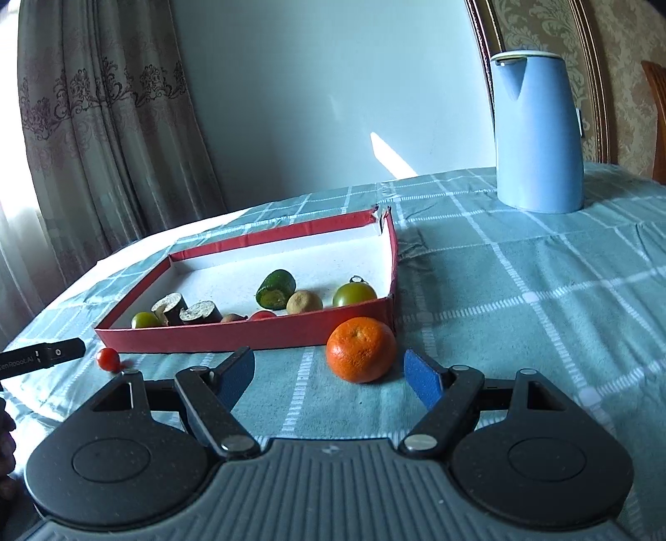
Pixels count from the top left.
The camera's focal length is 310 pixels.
Query: the orange at (361, 350) how wide
Report lengths in centimeters. Digits only.
Result: 4.1
Query: the depth at the light blue kettle at (537, 128)? Report lengths in centimeters. Digits only.
Result: 30.0
